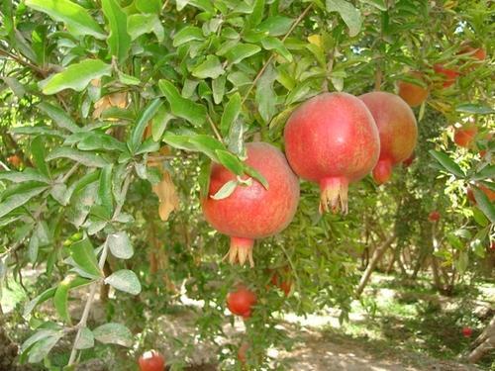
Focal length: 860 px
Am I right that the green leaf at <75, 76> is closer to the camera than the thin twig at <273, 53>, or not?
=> Yes.
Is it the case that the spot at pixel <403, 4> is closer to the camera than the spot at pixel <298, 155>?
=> No.
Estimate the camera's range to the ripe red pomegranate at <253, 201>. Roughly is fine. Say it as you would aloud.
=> Seven hundred fifty-nine millimetres.
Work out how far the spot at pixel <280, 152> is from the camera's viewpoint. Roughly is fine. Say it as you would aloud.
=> Eight hundred sixteen millimetres.
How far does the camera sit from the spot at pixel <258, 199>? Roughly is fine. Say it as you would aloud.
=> Seven hundred fifty-nine millimetres.
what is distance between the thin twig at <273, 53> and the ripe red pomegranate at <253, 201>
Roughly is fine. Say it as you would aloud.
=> One hundred fifty-eight millimetres.
